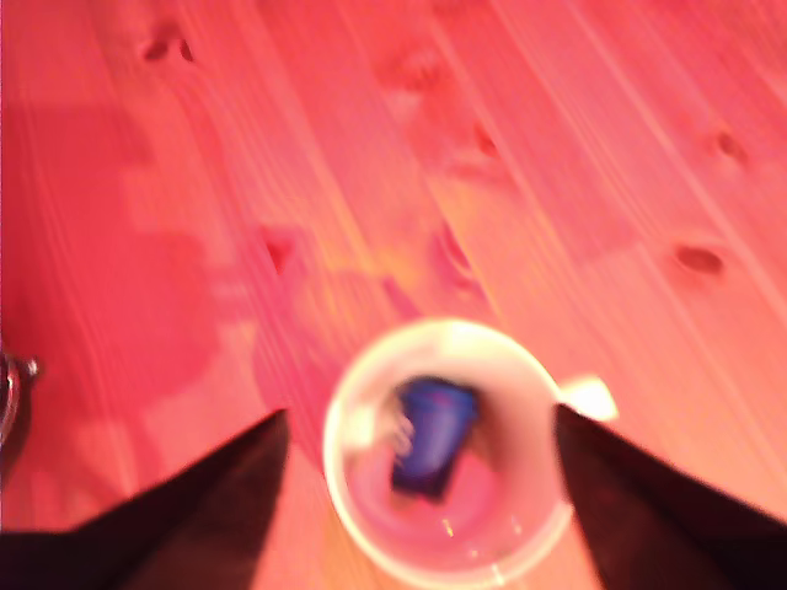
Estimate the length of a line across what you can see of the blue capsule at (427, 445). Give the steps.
True size ≈ 4.6 cm
Edges: (415, 495), (445, 379)
Size in the image = sqrt((445 - 415)^2 + (495 - 379)^2) = 120 px
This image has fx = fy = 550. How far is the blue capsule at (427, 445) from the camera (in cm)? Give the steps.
Depth = focal length * true size / size in the image = 550 * 4.6 / 120 = 21.1 cm
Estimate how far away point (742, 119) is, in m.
0.340
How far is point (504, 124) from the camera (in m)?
0.323
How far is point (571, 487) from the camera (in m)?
0.116
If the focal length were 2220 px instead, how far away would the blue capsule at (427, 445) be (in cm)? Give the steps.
Depth = focal length * true size / size in the image = 2220 * 4.6 / 120 = 85.1 cm
